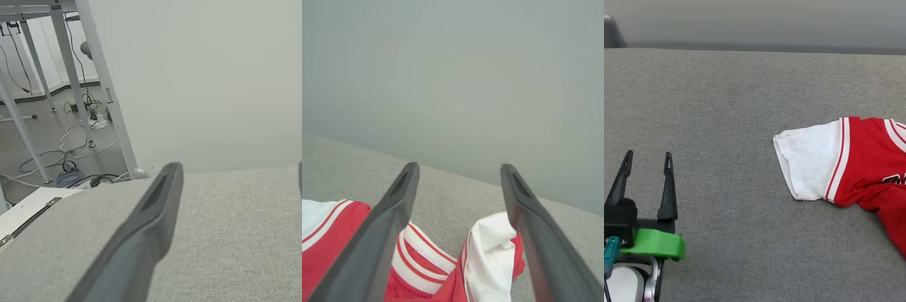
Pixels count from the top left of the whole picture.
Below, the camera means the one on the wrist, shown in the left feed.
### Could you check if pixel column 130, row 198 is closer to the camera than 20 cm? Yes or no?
no

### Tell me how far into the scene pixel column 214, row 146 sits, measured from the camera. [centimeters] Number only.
68.6

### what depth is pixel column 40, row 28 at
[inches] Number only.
118.1

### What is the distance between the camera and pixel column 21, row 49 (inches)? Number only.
109.6

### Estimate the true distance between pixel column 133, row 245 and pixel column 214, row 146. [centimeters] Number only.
63.1

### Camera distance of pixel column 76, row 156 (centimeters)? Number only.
169.3

